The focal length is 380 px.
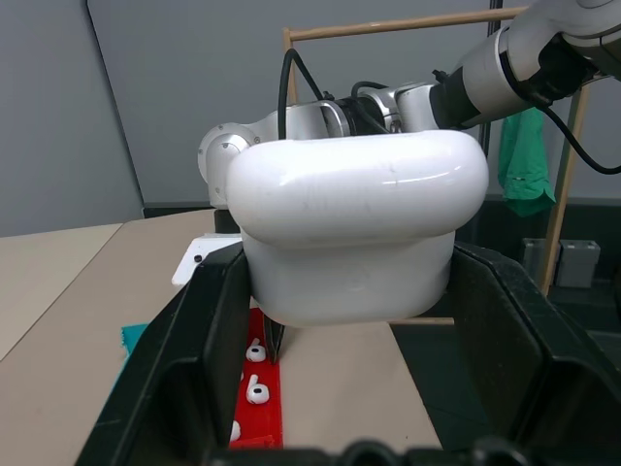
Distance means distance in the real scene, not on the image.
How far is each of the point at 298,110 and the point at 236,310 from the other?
257mm

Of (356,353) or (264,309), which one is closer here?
(264,309)

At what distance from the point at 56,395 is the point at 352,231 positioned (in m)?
0.336

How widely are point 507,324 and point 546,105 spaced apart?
0.278 m

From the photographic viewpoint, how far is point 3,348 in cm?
36.2

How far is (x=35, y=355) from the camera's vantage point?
0.348 metres

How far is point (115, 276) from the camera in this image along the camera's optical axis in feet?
1.558

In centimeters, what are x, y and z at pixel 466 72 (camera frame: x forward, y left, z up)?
(30.4, -12.6, 13.1)

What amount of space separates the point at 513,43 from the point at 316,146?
271 mm

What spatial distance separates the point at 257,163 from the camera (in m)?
0.074

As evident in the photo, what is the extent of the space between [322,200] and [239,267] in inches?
1.10

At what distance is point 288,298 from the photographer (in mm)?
90

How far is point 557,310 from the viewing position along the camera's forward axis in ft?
0.212

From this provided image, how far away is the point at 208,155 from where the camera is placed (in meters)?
0.316

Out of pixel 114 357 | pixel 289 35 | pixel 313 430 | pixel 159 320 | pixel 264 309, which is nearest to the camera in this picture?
pixel 159 320

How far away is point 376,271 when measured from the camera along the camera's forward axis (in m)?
0.087

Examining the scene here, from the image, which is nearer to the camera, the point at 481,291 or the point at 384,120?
the point at 481,291

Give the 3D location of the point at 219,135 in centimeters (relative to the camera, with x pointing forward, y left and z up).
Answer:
(31.4, 7.4, 8.2)

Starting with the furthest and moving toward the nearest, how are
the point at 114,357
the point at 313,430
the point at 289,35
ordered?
the point at 289,35
the point at 114,357
the point at 313,430

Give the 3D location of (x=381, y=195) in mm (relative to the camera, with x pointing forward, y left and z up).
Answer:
(71, -13, 7)

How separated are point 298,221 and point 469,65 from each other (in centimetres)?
29.8

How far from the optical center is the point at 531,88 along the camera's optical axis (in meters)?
0.273
